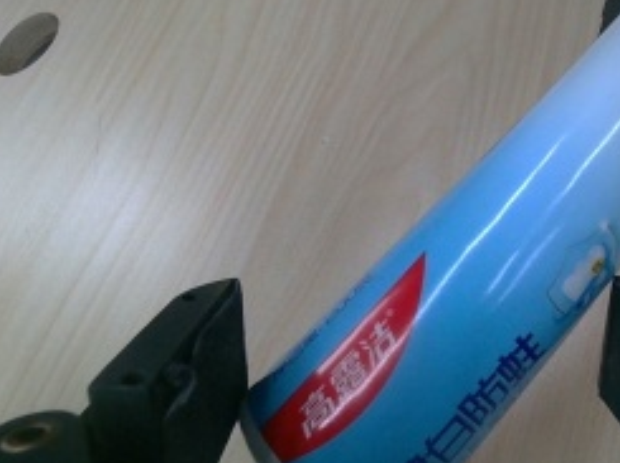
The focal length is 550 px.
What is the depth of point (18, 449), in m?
0.062
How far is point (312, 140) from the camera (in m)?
0.225
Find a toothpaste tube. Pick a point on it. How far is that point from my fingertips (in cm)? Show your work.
Where the fingertips would meet: pixel (419, 314), depth: about 11.4 cm
Toothpaste tube: pixel (378, 406), depth: about 7.5 cm
Ahead = object depth - fingertip depth = 7.5 - 11.4 = -3.9 cm
Right of the fingertips: about -0.9 cm
Down from the fingertips: about 1.0 cm
Straight-line distance = sqrt(ahead^2 + right^2 + down^2) = sqrt((-3.9)^2 + (-0.9)^2 + 1.0^2) = 4.1 cm
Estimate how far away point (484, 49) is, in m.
0.216
